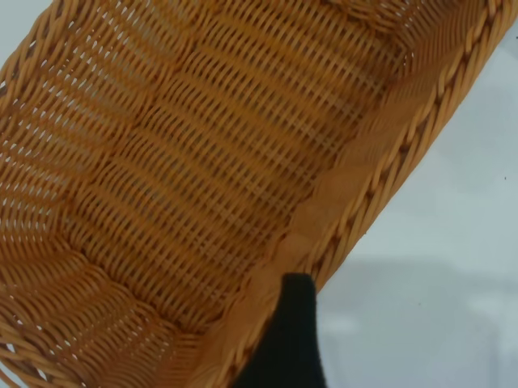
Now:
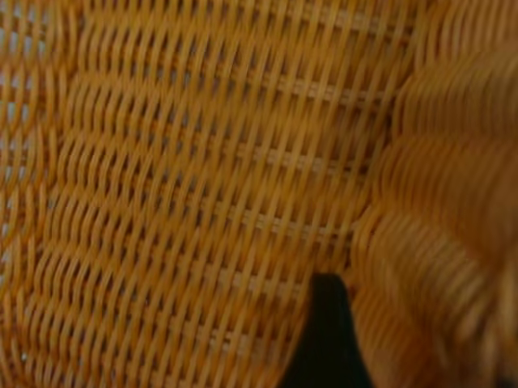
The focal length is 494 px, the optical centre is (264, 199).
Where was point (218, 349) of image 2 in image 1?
[195, 249]
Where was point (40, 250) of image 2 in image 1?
[111, 159]
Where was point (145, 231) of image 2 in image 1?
[180, 169]
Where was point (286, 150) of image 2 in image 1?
[276, 153]
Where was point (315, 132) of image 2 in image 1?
[295, 148]
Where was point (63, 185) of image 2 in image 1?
[142, 128]
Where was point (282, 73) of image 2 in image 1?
[288, 113]
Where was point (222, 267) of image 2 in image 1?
[216, 203]
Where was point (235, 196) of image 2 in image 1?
[239, 167]
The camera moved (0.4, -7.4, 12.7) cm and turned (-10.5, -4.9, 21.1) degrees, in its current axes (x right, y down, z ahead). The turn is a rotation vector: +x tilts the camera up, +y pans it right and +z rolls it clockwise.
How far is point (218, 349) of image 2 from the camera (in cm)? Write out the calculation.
Same point in image 1: (195, 249)
Lens distortion: small
Without the rotation = (195, 249) rotated by (10.5, 4.9, -21.1) degrees = (243, 174)
Shift in y = 174 - 349 = -175 px
Pixels from centre = 174 - 199 = -25 px
Depth = (focal length * move down - pixels from centre * move ahead) / shift = (494 * (-7.4) - (-25) * 12.7) / (-175) = (-3655.6 - (-317.5)) / (-175) = -3338.1 / (-175) = 19.1 cm
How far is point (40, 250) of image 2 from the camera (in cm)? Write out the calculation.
Same point in image 1: (111, 159)
Lens distortion: small
Without the rotation = (111, 159) rotated by (10.5, 4.9, -21.1) degrees = (132, 121)
Shift in y = 121 - 250 = -129 px
Pixels from centre = 121 - 199 = -78 px
Depth = (focal length * move down - pixels from centre * move ahead) / shift = (494 * (-7.4) - (-78) * 12.7) / (-129) = (-3655.6 - (-990.6)) / (-129) = -2665 / (-129) = 20.7 cm
